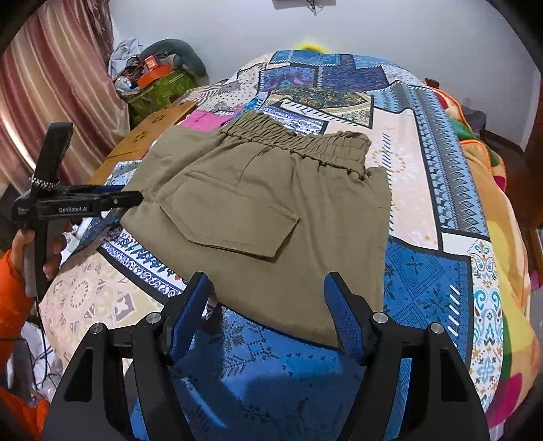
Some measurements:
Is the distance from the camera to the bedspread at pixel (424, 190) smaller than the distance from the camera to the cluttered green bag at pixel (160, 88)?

Yes

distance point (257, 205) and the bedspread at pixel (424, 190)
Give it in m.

0.220 m

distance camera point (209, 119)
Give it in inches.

21.0 in

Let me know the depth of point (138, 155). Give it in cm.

58.2 cm

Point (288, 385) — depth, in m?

0.094 m

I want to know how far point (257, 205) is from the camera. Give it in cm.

15.6 cm

